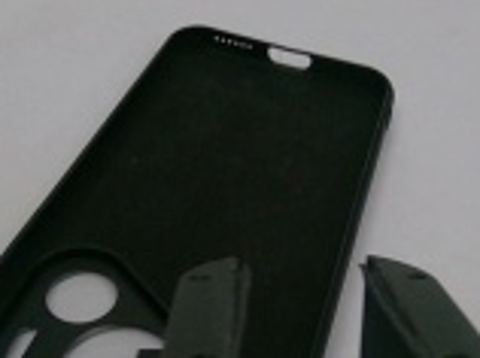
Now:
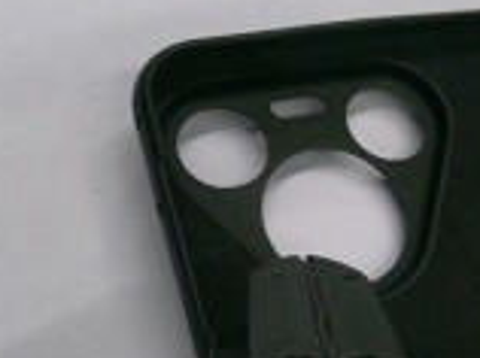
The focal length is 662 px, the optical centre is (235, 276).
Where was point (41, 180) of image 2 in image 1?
out of view
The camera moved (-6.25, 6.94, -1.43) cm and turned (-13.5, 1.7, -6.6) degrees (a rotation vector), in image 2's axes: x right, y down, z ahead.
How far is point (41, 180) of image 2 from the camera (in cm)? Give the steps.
Match in image 1: out of view, so can't triangulate
Depth by eye ≈ 12.5 cm
